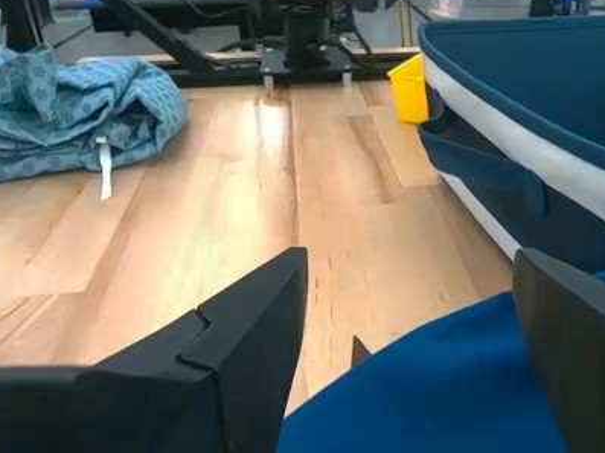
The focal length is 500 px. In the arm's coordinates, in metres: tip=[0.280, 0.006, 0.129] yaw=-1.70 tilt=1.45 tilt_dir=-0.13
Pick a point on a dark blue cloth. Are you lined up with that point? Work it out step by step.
Dark blue cloth: pixel (445, 394)
Going straight down, the gripper lands at: (408, 423)
Gap right in the picture ~ 0.010 m
Gap up in the picture ~ 0.005 m
Picture right, in the arm's axes = (cos(yaw), sin(yaw)) = (cos(-1.70), sin(-1.70)) = (-0.129, -0.992)
Picture up, in the arm's axes = (-sin(yaw), cos(yaw)) = (0.992, -0.129)
Move = gap right * picture right + gap up * picture up = 0.010 * (-0.129, -0.992) + 0.005 * (0.992, -0.129) = (0.004, -0.011) m
Target = tip + move = (0.280, 0.006) + (0.004, -0.011) = (0.284, -0.005) m
Length of the move = sqrt(0.004**2 + (-0.011)**2) = 0.012 m
Lined up (within 0.02 m)? 0.012 < 0.02, so yes
